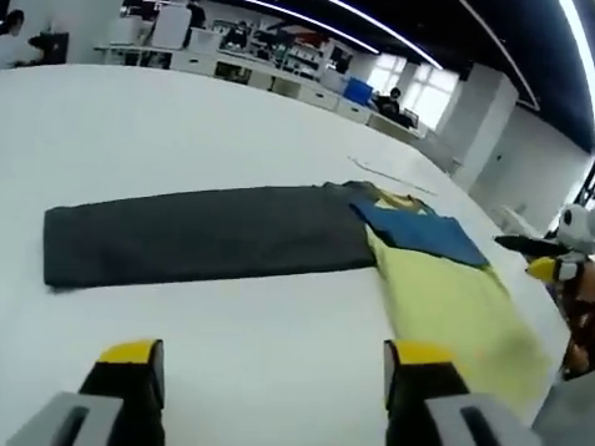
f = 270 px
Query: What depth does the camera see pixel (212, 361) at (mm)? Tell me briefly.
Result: The z-distance from the camera to pixel (212, 361) is 142mm.
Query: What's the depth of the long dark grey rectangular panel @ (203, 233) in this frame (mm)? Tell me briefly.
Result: Along the camera's viewing axis, the long dark grey rectangular panel @ (203, 233) is 215mm out.
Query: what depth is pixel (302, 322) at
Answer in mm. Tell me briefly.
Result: Along the camera's viewing axis, pixel (302, 322) is 191mm out.
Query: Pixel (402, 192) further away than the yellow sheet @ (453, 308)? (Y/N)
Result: Y
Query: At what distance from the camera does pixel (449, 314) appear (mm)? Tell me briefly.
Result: From the viewpoint of this photo, pixel (449, 314) is 262mm away.
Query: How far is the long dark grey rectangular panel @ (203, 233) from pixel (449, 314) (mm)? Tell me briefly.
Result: The distance separating the long dark grey rectangular panel @ (203, 233) and pixel (449, 314) is roughly 285mm.
